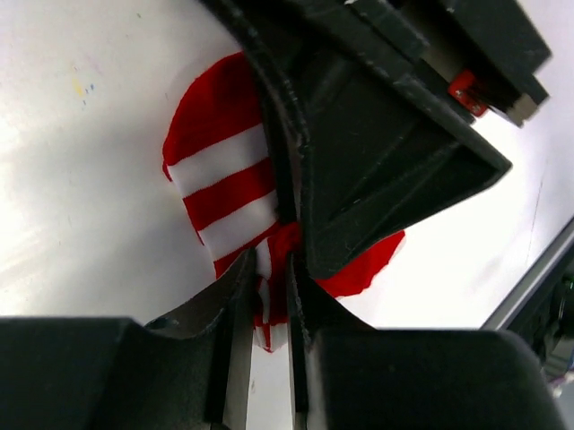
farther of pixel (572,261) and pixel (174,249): Pixel (572,261).
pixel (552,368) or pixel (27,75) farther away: Pixel (552,368).
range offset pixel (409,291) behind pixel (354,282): 8cm.
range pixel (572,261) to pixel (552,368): 11cm.
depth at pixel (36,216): 12cm.
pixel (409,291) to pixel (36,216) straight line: 21cm.
